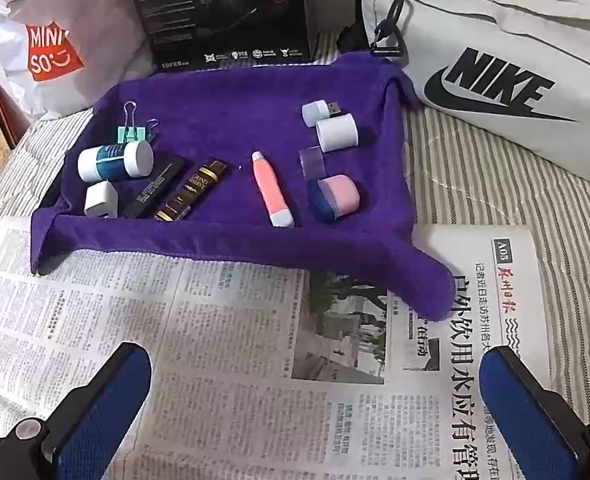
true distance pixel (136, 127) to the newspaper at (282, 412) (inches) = 13.6
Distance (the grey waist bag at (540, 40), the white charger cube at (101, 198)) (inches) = 15.9
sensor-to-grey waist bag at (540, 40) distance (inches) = 9.4
